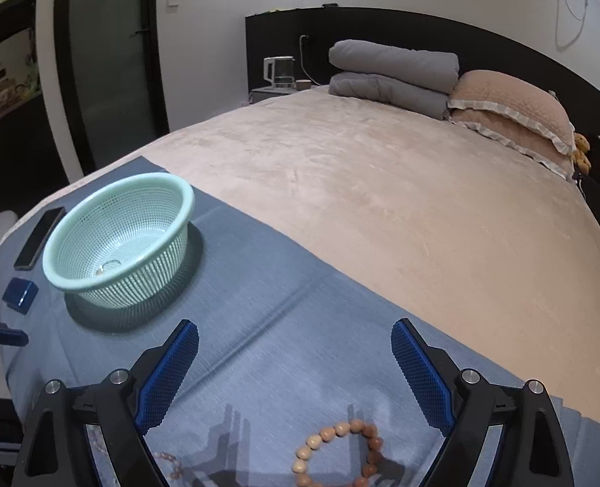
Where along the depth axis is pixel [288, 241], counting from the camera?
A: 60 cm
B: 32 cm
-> B
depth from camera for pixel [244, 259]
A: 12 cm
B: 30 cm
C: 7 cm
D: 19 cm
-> B
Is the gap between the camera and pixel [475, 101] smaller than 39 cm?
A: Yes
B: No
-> B
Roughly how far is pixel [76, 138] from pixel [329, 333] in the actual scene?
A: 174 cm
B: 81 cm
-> A
